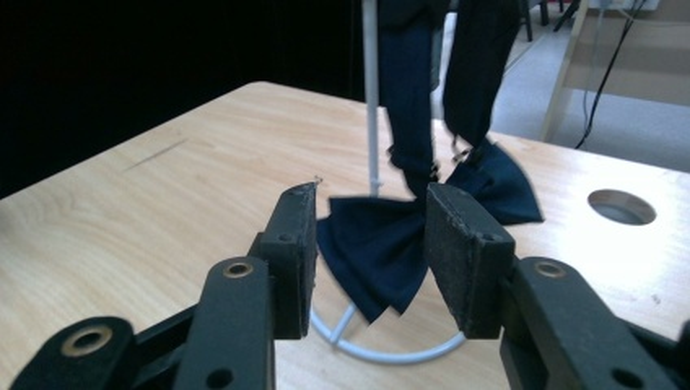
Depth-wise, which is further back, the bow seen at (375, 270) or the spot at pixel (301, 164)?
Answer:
spot at pixel (301, 164)
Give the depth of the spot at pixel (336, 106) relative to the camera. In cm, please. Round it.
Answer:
51
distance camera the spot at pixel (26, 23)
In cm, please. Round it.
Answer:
74
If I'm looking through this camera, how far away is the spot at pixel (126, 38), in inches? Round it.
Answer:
36
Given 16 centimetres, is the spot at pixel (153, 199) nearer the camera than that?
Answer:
No
